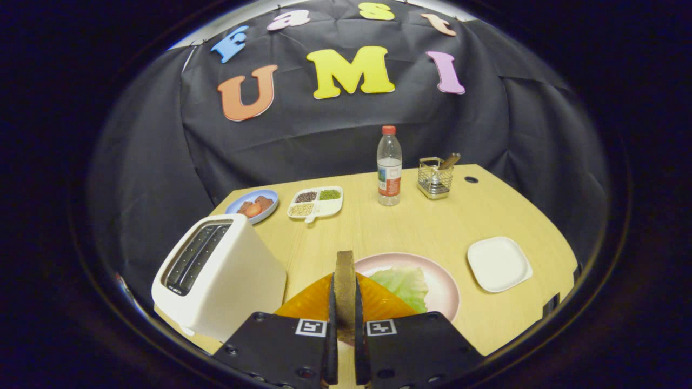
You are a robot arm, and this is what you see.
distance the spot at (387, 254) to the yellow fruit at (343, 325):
No yellow fruit in view
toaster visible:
Yes
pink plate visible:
Yes
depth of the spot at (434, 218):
16 in
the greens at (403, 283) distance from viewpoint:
9 in
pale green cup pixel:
No pale green cup in this image
